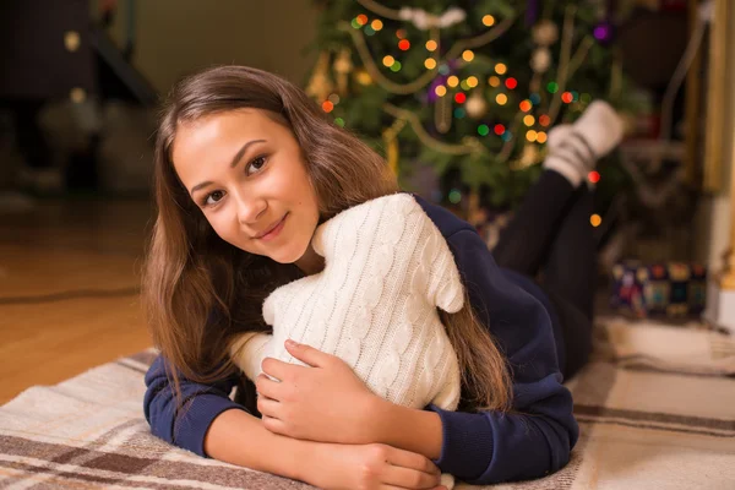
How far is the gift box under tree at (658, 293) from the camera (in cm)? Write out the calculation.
Opposite edges: (611, 288), (706, 290)
Physical size ~ 27.3 cm
Size in pixels = sqrt((706 - 611)**2 + (290 - 288)**2) = 95 px
Focal length ~ 750 px
Distance = focal length * physical size / size in pixels = 750 * 27.3 / 95 = 215.5 cm
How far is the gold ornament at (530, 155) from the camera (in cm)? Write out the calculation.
Opposite edges: (532, 143), (524, 168)
Physical size ~ 8.5 cm
Size in pixels = sqrt((532 - 524)**2 + (168 - 143)**2) = 26 px
Distance = focal length * physical size / size in pixels = 750 * 8.5 / 26 = 245.2 cm
